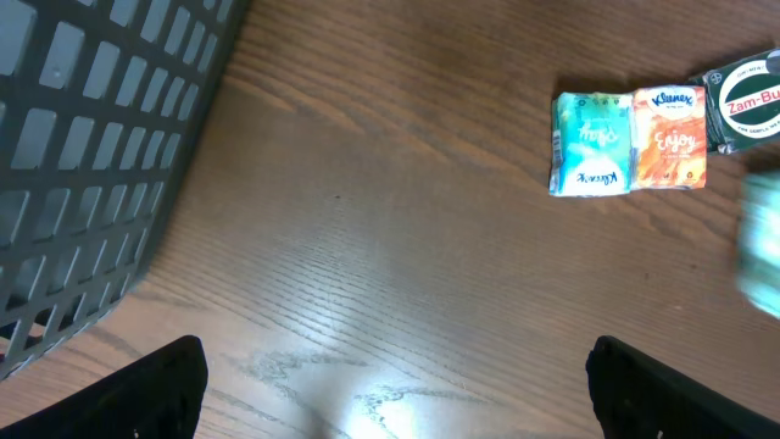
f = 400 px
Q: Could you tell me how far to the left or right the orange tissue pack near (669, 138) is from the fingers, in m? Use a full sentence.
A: Lining my fingers up with the orange tissue pack near (669, 138) takes a sideways move of 0.198 metres to the right.
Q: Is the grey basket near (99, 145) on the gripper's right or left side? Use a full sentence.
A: For alignment with the grey basket near (99, 145), the direction of travel is left.
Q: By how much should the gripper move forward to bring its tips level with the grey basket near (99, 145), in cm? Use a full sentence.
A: The approach depth from the fingertips to the grey basket near (99, 145) is about 12.2 centimetres.
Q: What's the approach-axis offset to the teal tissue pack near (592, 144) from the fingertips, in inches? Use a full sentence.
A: Only counting the approach direction, the teal tissue pack near (592, 144) is forward of the fingertip plane by 8.2 inches.
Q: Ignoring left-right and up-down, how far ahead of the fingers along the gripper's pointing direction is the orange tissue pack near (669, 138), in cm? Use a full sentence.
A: The fingertips would draw level with the orange tissue pack near (669, 138) after a forward move of 20.8 centimetres.
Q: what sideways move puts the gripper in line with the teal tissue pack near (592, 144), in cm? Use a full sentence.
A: With respect to the gripper tips, the lateral displacement of the teal tissue pack near (592, 144) is 14.3 centimetres to the right.
